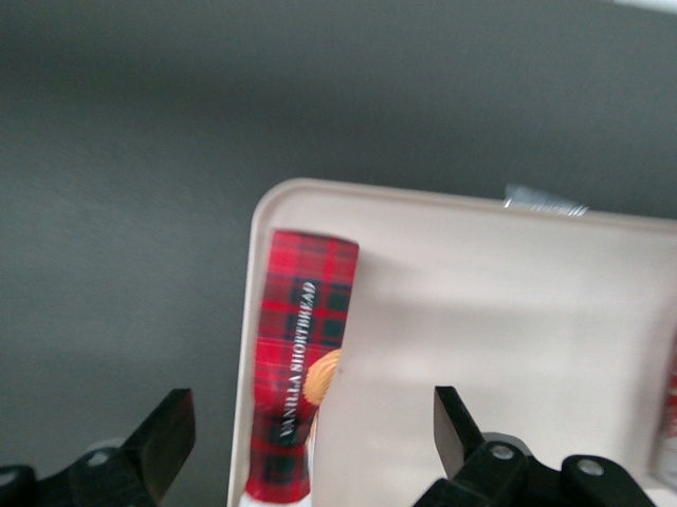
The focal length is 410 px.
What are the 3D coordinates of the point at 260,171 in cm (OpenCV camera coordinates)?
(-5.3, -5.8, 27.2)

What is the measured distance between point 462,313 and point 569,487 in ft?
0.654

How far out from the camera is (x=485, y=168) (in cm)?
28.7

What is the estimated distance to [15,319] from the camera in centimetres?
25.8

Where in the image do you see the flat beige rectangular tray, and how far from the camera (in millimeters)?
(498, 316), 292 millimeters

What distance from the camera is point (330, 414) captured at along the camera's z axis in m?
0.281

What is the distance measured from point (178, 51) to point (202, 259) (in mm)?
136

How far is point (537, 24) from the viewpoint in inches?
11.34

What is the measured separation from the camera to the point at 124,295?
26.4cm

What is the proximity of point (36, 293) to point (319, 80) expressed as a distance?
229 millimetres

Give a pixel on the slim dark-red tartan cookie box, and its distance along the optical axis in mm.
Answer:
(298,358), 179 mm

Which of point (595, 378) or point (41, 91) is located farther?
point (595, 378)

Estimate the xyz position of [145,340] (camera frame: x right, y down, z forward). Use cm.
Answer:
(-12.8, 5.3, 26.7)

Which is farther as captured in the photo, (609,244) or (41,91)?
(609,244)

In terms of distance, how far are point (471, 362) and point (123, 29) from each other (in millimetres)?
321

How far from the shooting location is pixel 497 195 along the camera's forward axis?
0.289 meters

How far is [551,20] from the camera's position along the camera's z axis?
0.289m

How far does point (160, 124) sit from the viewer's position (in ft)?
0.865
